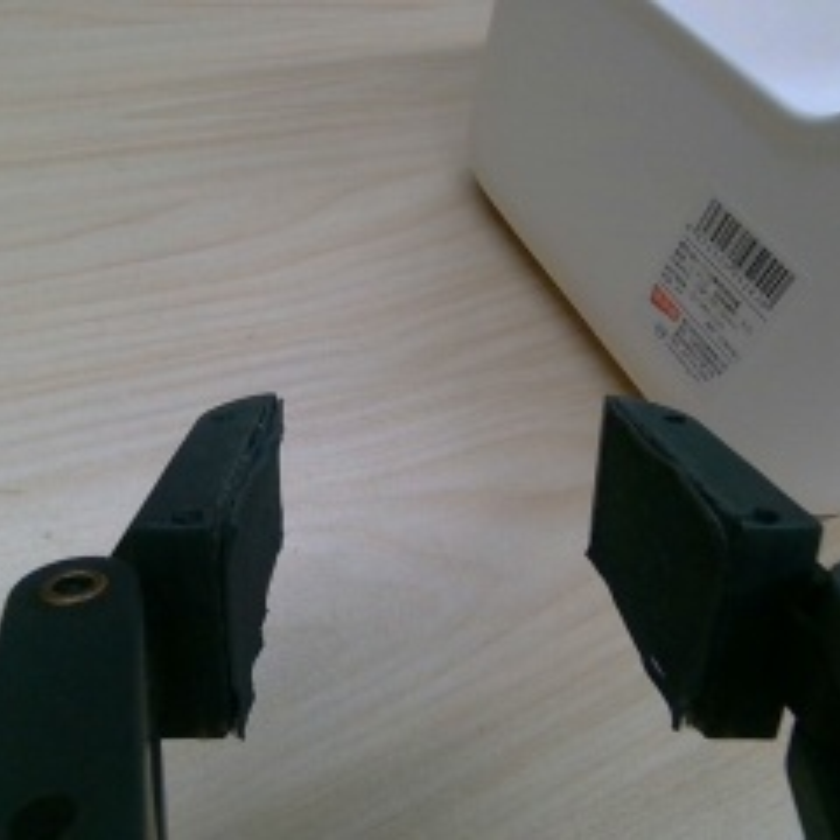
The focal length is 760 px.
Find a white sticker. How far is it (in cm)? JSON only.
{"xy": [726, 281], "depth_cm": 15.4}
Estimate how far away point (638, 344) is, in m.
0.184
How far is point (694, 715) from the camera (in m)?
0.078
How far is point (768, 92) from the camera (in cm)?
13.4
